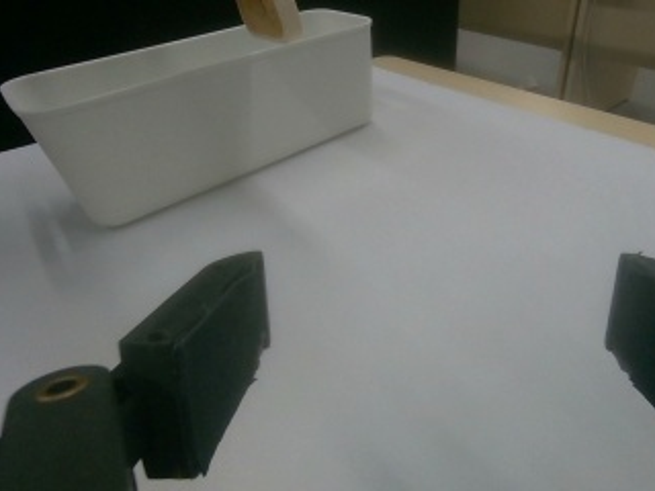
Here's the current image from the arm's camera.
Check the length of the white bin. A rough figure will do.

259 mm

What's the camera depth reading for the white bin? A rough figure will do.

325 mm

